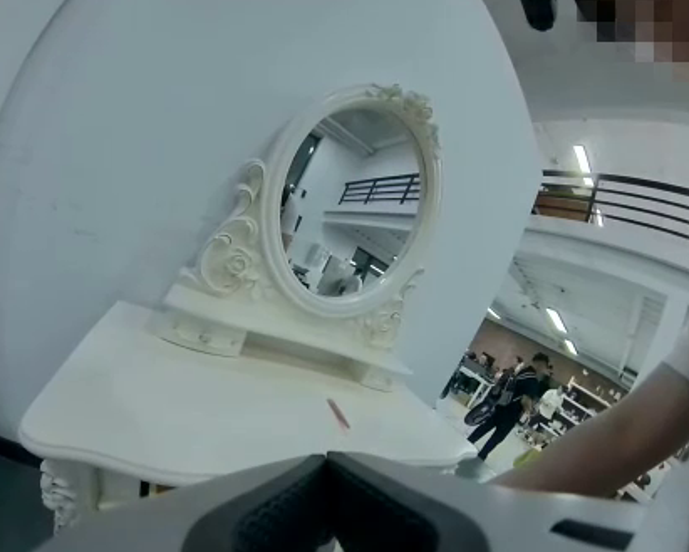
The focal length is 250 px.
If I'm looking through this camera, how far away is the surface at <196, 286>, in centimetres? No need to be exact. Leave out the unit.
54
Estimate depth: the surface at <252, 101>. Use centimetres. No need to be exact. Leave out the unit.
56
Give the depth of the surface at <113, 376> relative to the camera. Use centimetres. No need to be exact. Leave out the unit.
26
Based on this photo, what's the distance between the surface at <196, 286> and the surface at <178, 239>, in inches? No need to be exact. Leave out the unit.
5
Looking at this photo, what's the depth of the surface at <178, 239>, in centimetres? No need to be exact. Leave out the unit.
55
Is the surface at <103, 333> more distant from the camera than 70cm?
no
